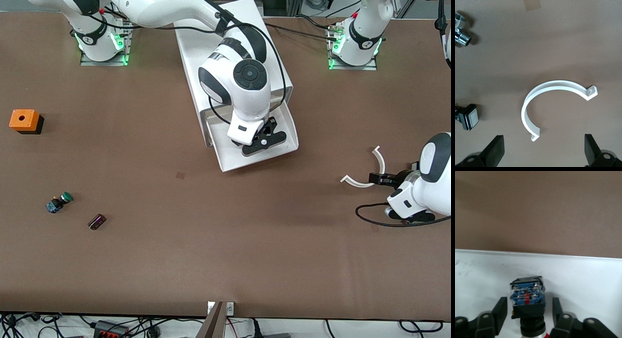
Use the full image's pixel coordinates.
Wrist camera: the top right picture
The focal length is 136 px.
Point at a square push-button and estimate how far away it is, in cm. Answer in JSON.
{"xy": [466, 117], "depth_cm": 27.9}
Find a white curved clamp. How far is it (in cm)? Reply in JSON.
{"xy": [553, 86], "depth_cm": 25.6}
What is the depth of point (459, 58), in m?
0.24
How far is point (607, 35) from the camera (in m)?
0.23
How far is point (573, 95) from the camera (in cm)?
28.9
